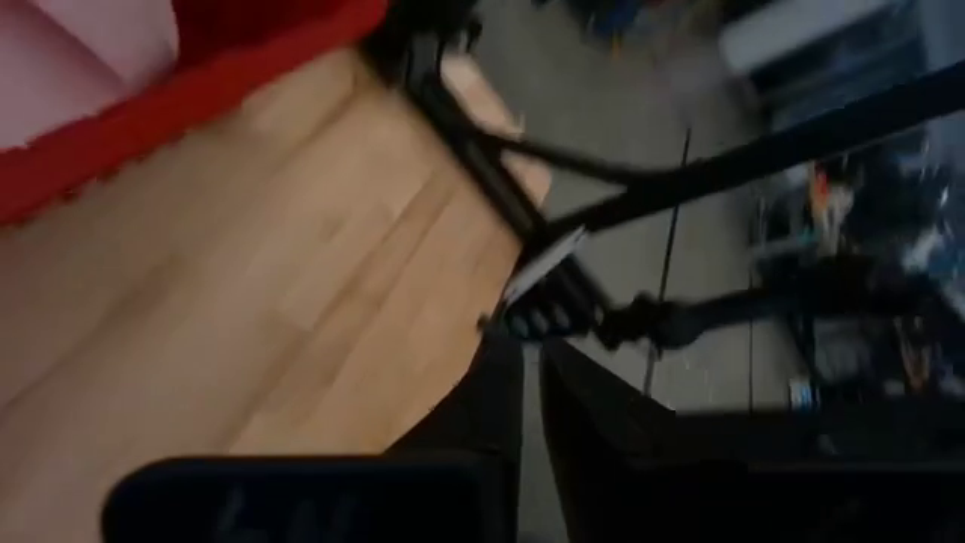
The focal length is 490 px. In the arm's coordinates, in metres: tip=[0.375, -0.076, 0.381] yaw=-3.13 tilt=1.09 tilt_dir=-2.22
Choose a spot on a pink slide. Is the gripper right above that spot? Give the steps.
Pink slide: pixel (88, 50)
Spot straight below the gripper: (83, 450)
Offset right in the picture ≈ -0.085 m
Offset up in the picture ≈ 0.268 m
Picture right, in the arm's axes = (cos(yaw), sin(yaw)) = (cos(-3.13), sin(-3.13)) = (-1.000, -0.012)
Picture up, in the arm's axes = (-sin(yaw), cos(yaw)) = (0.012, -1.000)
Move = offset right · picture right + offset up · picture up = -0.085 · (-1.000, -0.012) + 0.268 · (0.012, -1.000) = (0.088, -0.267) m
Goal = tip + move = (0.375, -0.076) + (0.088, -0.267) = (0.463, -0.343) m
Length of the move = √(0.088² + (-0.267)²) = 0.281 m
Lined up (within 0.02 m)? 0.281 ≥ 0.02, so no
